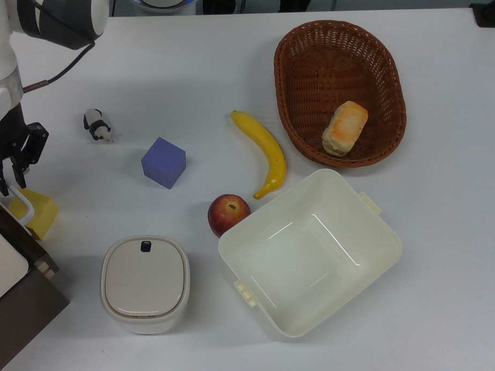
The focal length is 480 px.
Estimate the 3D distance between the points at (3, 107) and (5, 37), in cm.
8.4
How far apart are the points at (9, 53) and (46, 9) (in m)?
0.067
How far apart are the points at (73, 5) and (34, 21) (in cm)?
5.5
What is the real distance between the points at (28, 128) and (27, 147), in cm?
5.3
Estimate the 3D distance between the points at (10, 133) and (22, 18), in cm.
14.9
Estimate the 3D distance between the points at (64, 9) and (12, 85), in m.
0.113
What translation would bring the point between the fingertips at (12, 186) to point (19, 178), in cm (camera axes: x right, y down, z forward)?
1.4, -1.2, -1.0
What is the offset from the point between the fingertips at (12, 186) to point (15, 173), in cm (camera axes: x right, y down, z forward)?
0.8, -2.1, -0.8
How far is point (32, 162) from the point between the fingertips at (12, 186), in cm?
5.9
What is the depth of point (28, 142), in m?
0.718
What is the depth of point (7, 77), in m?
0.565
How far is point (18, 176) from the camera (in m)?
0.740
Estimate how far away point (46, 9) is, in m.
0.546
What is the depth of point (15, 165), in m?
0.724
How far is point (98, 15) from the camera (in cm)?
56.6
